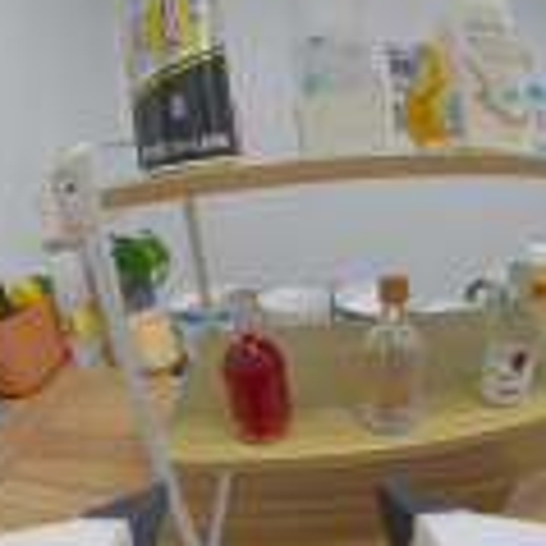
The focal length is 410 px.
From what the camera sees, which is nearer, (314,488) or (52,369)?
(314,488)

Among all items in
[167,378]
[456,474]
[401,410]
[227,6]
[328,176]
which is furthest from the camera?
[227,6]

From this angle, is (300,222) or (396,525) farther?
(300,222)

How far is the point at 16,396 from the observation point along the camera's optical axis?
597 millimetres

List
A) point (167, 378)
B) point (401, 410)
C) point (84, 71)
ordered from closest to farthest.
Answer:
point (401, 410) < point (167, 378) < point (84, 71)

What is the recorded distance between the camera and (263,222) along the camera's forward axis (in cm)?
203.6

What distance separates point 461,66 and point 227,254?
1938 mm

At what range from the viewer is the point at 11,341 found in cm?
55.9

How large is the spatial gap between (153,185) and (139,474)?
1.253 ft

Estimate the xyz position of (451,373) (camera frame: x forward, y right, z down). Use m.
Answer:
(0.289, 0.143, 0.078)

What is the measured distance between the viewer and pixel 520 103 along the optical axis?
17.5 cm

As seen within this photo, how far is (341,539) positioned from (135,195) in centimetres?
33.9

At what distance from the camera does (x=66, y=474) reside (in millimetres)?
411

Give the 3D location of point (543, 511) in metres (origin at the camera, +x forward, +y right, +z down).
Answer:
(0.193, 0.193, 0.163)

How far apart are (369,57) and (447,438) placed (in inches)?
8.92

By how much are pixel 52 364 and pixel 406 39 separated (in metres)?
2.071

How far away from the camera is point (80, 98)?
4.945 feet

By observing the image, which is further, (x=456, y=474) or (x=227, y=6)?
(x=227, y=6)

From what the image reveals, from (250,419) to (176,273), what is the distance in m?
1.963

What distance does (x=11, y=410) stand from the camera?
0.556 metres

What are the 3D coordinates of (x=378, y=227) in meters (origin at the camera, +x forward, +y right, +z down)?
(2.020, 0.545, -0.241)

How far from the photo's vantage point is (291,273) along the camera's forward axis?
2.110 meters

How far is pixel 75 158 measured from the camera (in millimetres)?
173
